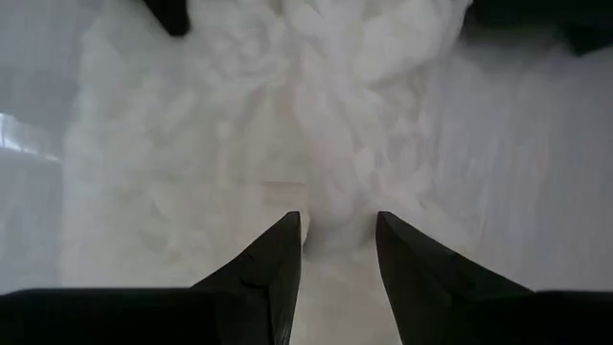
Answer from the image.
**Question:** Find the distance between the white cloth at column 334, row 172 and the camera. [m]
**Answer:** 0.175 meters.

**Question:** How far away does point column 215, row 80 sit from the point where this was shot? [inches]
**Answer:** 7.1 inches.

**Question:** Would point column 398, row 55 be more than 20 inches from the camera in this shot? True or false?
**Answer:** False.

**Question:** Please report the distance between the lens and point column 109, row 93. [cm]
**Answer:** 18.5 centimeters.

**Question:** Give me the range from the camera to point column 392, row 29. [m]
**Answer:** 0.170 meters.

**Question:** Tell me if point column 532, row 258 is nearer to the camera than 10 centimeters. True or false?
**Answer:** False.

